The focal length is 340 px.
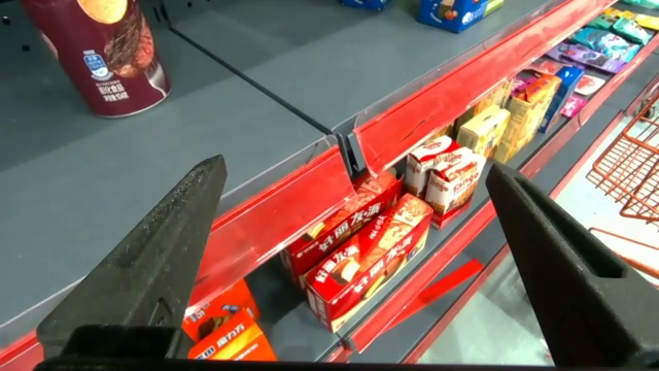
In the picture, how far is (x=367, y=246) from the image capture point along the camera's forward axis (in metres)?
0.53

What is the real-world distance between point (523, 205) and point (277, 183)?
0.478 feet

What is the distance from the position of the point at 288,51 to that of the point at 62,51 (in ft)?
0.54

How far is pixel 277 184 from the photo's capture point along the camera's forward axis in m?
0.21

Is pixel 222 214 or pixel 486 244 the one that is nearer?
pixel 222 214

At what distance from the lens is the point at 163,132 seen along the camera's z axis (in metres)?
0.24

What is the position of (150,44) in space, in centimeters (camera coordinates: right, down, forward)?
(-12.9, -10.7, 24.6)

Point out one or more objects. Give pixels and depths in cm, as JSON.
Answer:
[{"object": "can", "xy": [98, 52], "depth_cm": 22.6}]

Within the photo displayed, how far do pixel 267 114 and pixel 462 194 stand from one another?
1.648 ft

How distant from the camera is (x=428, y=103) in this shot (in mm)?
274

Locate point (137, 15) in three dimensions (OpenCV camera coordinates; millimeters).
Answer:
(-130, -120, 231)

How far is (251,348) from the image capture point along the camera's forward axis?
39.7cm

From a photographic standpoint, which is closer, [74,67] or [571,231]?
[571,231]

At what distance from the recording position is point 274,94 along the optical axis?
0.25 metres

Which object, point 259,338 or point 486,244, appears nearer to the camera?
point 259,338

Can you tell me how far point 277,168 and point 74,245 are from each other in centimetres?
12.2

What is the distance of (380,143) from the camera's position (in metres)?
0.25

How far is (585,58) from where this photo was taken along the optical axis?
3.440 ft
